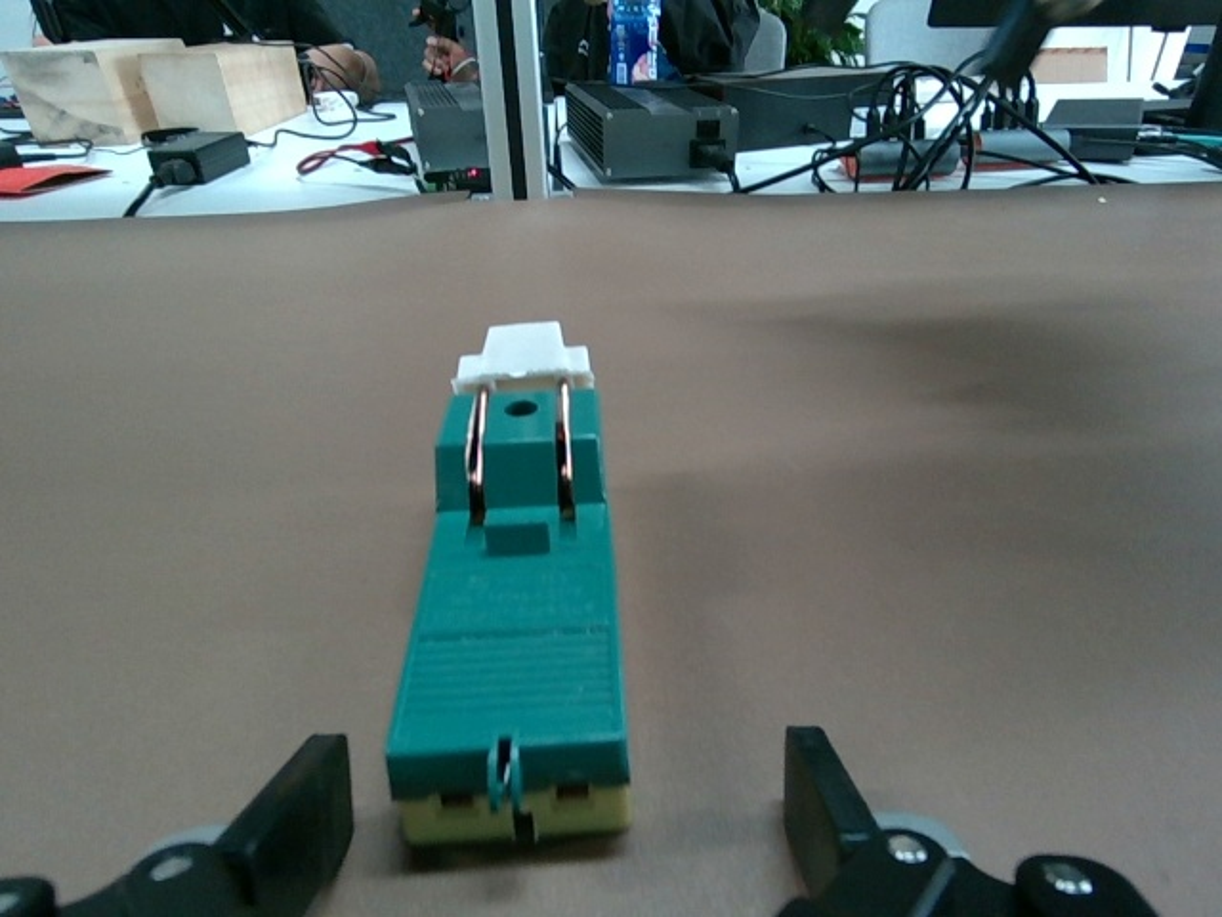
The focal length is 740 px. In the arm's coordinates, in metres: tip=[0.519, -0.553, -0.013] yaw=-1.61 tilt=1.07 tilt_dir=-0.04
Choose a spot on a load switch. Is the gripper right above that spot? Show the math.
Load switch: at (514, 610)
Spot straight below the gripper: (570, 746)
Gap right in the picture ~ -0.009 m
Gap up in the picture ~ 0.007 m
Picture right, in the arm's axes = (cos(yaw), sin(yaw)) = (cos(-1.61), sin(-1.61)) = (-0.039, -0.999)
Picture up, in the arm's axes = (-sin(yaw), cos(yaw)) = (0.999, -0.039)
Move = gap right * picture right + gap up * picture up = -0.009 * (-0.039, -0.999) + 0.007 * (0.999, -0.039) = (0.007, 0.009) m
New position = tip + move = (0.519, -0.553) + (0.007, 0.009) = (0.526, -0.544) m
Length of the move = sqrt(0.007**2 + 0.009**2) = 0.011 m
Lined up (within 0.02 m)? 0.011 < 0.02, so yes
